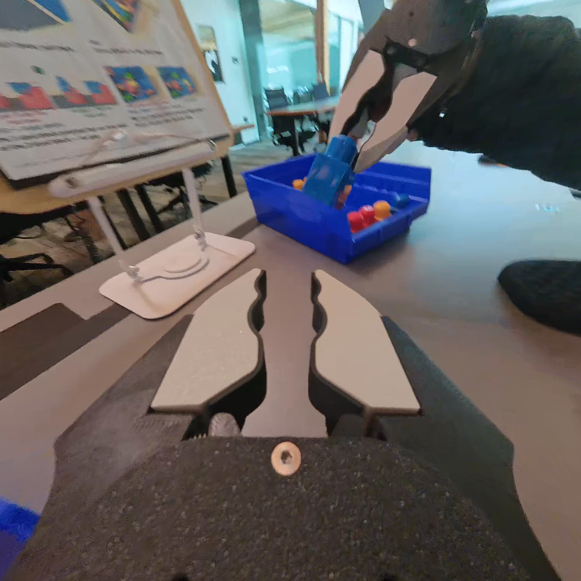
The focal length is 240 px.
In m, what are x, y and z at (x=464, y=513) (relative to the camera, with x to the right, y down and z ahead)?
(0.030, 0.039, 0.043)

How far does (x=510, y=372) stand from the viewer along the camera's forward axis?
228 mm

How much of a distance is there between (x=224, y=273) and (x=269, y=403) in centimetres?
23.0

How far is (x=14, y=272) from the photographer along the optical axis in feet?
6.333

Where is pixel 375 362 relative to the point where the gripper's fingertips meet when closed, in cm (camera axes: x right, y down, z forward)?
(2.7, 3.1, -6.9)

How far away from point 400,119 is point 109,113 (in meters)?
0.316

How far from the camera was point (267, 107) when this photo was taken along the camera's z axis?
10.765 ft

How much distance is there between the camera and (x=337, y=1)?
4839 mm

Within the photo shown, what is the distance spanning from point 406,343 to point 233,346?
5.8 cm

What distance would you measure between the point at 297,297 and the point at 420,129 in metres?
0.226

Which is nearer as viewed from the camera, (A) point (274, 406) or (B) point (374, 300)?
(A) point (274, 406)

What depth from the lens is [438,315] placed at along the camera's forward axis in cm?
29.0

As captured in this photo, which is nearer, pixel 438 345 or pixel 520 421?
pixel 520 421

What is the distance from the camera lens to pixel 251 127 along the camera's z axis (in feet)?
6.964

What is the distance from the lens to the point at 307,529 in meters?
0.040

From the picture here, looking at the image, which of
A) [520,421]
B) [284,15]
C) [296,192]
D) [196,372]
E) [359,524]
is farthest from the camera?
[284,15]

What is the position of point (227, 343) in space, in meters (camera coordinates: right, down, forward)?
(-0.021, 0.018, 0.080)

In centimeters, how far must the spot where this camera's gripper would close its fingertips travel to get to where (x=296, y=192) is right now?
27.8

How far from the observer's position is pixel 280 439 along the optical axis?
0.171 ft

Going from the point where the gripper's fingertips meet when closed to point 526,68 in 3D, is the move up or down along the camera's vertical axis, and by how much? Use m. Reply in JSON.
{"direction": "up", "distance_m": 0.196}

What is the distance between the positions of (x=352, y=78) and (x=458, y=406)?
0.290 metres

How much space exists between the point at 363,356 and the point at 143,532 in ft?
0.206

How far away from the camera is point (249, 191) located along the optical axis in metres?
0.505

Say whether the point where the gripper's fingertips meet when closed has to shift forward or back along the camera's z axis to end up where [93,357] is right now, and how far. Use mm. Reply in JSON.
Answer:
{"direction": "forward", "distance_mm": 141}

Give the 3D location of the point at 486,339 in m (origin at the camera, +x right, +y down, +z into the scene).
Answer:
(0.207, 0.052, 0.257)

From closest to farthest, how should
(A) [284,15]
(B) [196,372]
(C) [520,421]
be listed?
(B) [196,372] < (C) [520,421] < (A) [284,15]
